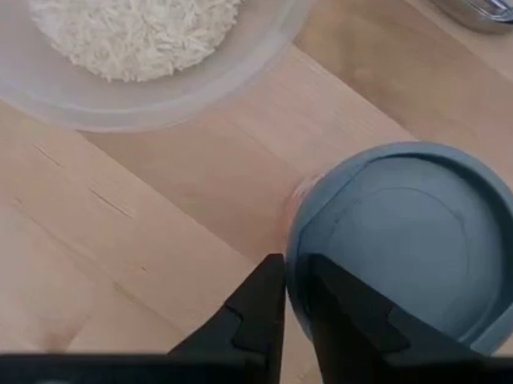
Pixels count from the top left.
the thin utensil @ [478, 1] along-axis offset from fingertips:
4.1 inches
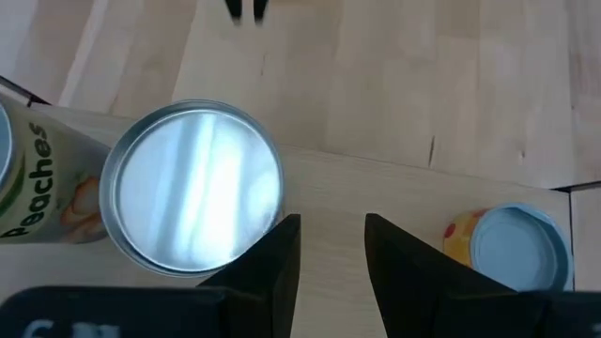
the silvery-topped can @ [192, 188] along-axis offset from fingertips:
0.4 inches
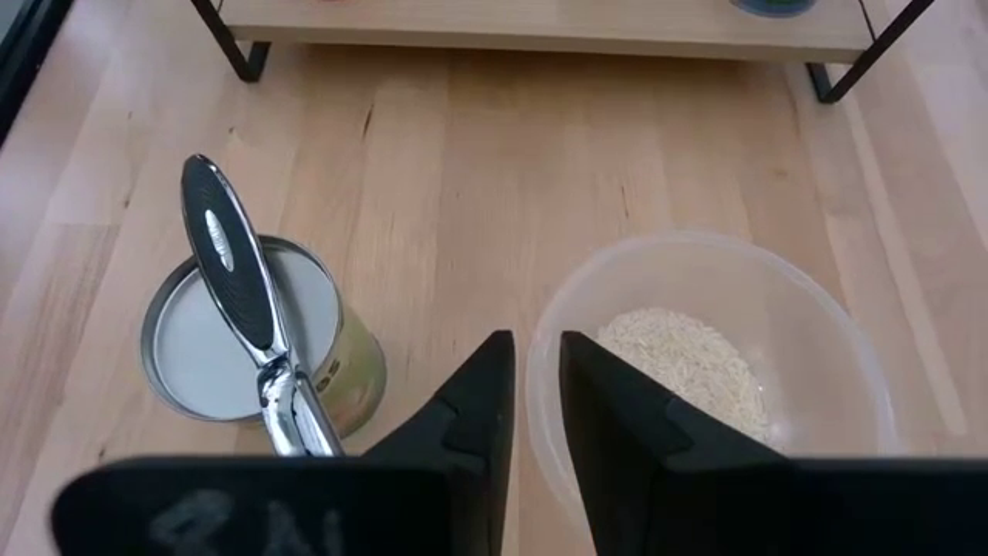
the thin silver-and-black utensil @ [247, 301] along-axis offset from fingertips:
2.0 inches
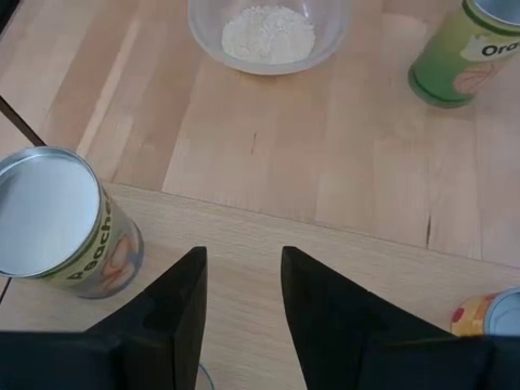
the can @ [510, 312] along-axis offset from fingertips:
3.0 inches
